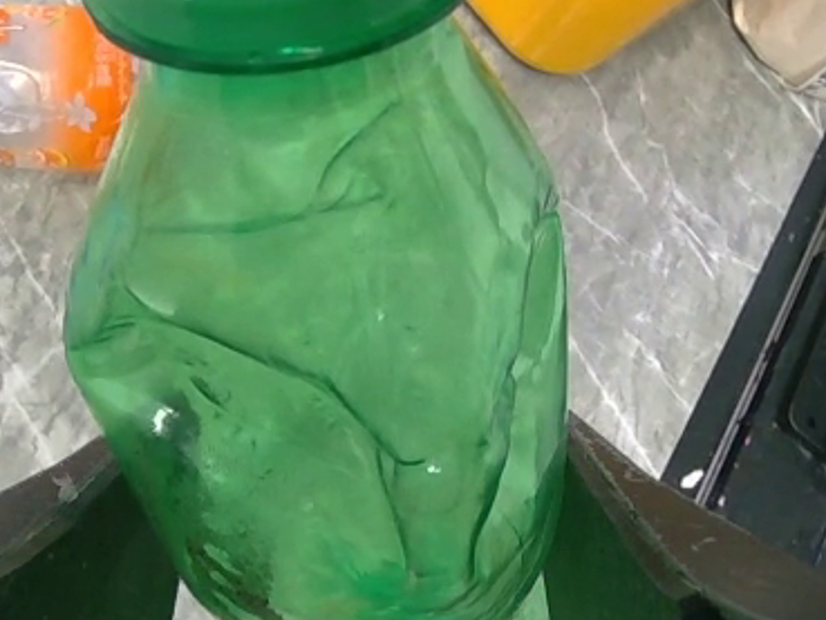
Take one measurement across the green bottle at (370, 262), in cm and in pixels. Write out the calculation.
Physical size ~ 5.5 cm
Edges: (73, 284), (562, 248)
Size in the image = sqrt((562 - 73)**2 + (284 - 248)**2) = 490 px
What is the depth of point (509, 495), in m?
0.099
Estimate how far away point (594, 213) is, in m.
0.461
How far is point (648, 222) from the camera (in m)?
0.471
